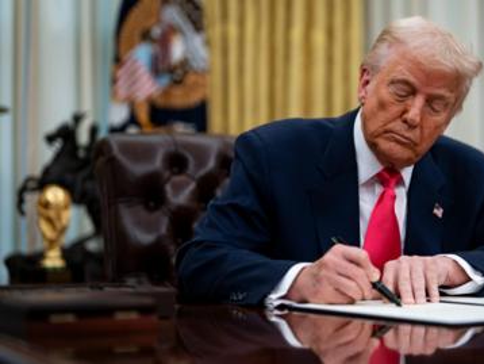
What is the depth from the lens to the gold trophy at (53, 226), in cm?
378.3
